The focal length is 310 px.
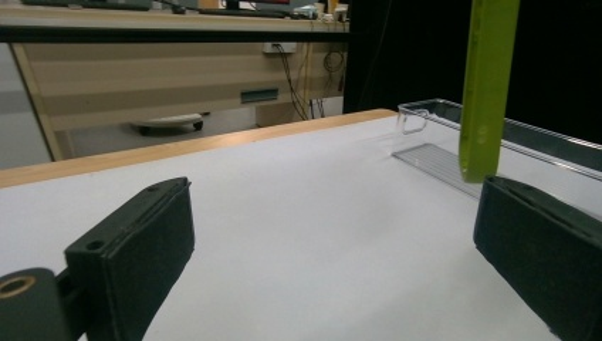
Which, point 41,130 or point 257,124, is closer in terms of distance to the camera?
point 41,130

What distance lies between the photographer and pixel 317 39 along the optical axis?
1261mm

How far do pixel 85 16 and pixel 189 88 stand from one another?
44.4cm

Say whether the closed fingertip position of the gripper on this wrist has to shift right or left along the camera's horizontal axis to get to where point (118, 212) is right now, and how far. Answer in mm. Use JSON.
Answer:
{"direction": "left", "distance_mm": 53}

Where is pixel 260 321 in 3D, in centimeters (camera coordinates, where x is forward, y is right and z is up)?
(20.3, -2.7, -10.0)

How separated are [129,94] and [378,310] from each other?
4.515 feet

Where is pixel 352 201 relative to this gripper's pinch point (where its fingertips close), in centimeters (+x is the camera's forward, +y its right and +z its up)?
(22.5, 4.6, -2.6)

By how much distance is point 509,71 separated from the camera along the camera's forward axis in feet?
0.456

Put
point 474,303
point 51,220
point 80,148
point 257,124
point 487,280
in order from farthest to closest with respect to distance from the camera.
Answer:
point 257,124 → point 80,148 → point 51,220 → point 487,280 → point 474,303

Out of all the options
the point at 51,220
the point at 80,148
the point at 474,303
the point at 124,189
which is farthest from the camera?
the point at 80,148

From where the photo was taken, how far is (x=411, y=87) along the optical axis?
4.277 ft

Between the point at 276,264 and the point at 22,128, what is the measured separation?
1.336 metres

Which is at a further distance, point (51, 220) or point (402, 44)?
point (402, 44)

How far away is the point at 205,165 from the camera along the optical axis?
39.1 centimetres

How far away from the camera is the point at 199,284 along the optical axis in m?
0.226

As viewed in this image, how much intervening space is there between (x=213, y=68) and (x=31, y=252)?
1.297m

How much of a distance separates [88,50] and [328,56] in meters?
1.112

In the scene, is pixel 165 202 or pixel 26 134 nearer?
pixel 165 202

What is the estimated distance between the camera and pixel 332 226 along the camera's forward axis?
297mm

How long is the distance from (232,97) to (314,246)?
1375 millimetres

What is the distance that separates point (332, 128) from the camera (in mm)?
536

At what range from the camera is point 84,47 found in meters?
1.123

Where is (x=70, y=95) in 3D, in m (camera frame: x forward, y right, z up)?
(1.168, -0.885, 0.286)

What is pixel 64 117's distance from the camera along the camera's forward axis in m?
1.191

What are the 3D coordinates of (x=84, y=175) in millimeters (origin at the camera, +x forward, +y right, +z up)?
(351, -250, -6)

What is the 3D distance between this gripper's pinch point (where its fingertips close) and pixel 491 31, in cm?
10.4

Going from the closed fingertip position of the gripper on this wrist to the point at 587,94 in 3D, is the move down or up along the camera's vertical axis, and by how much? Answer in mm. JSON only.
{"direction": "up", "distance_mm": 210}
